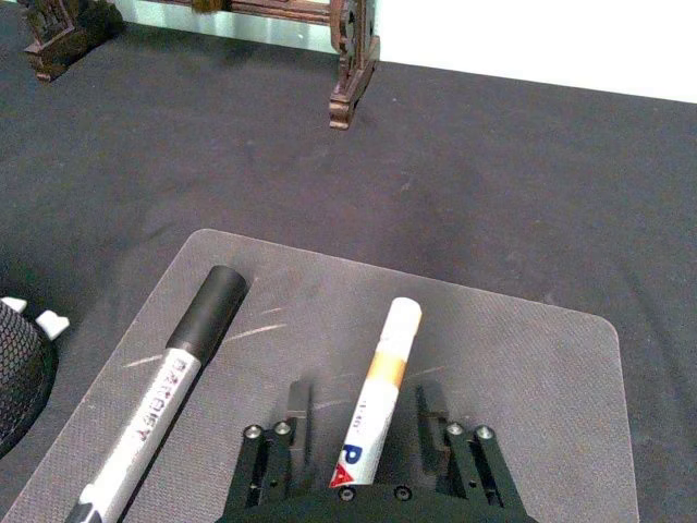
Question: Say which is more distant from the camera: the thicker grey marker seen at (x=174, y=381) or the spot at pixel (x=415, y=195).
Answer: The spot at pixel (x=415, y=195) is deeper.

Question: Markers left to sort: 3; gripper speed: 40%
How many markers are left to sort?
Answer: There are 3 markers left to sort.

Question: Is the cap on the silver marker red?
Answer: No, it's black.

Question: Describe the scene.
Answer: A grey mat lies on a dark cloth, with a silver marker and a white marker-like stick with an orange band on it. The black gripper's fingers are on either side of the white stick. Part of a black mesh object is at the left, and carved dark wooden feet stand at the back.

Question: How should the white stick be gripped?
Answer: Gently, around the middle of its body.

